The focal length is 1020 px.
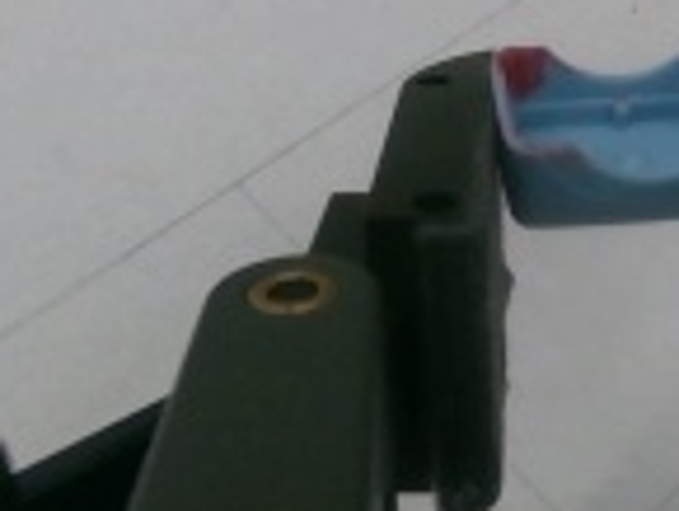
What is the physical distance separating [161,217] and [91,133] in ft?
0.084

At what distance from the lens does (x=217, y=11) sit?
0.708ft

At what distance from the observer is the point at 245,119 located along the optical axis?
0.198m

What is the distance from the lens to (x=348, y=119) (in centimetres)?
19.4

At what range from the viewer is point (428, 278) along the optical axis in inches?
3.02

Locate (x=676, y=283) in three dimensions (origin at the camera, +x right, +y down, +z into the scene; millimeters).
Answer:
(56, 5, 162)

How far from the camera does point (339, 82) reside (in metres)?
0.200

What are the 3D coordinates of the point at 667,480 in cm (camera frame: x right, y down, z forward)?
(4.8, 3.3, 14.4)

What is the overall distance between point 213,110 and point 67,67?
0.106 feet

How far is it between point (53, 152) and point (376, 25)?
0.213ft

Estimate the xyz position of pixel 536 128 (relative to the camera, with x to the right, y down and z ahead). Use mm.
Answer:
(17, -11, 84)

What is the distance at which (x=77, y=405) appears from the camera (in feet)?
0.557

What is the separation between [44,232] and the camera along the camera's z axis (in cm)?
19.1

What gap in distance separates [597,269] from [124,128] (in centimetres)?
9.3

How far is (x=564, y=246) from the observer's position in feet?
0.558

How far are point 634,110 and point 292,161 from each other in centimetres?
11.4

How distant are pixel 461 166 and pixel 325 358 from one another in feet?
0.072

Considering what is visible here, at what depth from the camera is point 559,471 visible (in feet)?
0.487
